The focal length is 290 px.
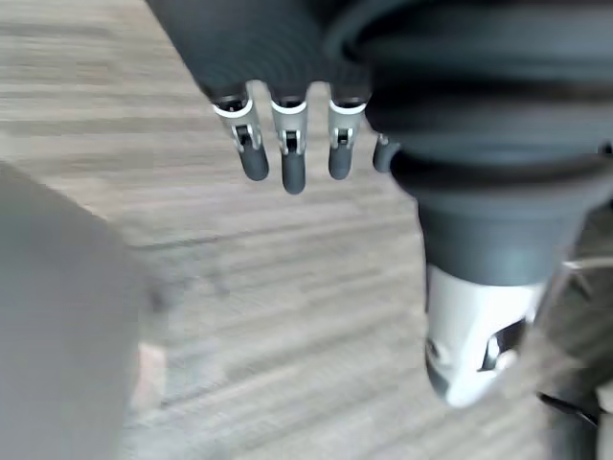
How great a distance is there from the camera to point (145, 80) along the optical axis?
0.547 meters

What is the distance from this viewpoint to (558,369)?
906 mm

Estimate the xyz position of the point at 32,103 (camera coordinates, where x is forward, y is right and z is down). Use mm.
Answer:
(473, -470, -224)

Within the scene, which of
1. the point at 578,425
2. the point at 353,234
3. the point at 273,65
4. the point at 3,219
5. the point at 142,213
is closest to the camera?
the point at 273,65

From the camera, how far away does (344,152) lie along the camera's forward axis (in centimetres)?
17.0

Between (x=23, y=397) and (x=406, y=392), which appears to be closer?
(x=23, y=397)

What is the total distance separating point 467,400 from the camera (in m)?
0.088

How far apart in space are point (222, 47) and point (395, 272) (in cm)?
69.0

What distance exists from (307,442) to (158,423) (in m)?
0.277

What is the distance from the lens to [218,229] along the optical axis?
55.9cm

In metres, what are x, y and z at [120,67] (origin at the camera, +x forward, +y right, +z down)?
(0.534, -0.361, -0.315)

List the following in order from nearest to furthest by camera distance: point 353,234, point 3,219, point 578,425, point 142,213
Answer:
1. point 3,219
2. point 142,213
3. point 353,234
4. point 578,425

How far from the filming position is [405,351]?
68.8cm

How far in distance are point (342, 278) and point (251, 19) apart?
0.610 metres

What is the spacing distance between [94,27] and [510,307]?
760mm

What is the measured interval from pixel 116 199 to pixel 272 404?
0.466 meters

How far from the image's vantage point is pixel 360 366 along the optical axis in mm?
636

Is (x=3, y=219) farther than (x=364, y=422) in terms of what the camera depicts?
No

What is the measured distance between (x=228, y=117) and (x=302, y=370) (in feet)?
1.835

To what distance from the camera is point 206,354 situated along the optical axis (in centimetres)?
52.1

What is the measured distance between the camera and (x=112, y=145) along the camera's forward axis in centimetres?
50.9

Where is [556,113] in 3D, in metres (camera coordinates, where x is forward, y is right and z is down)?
(0.043, 0.036, -0.019)
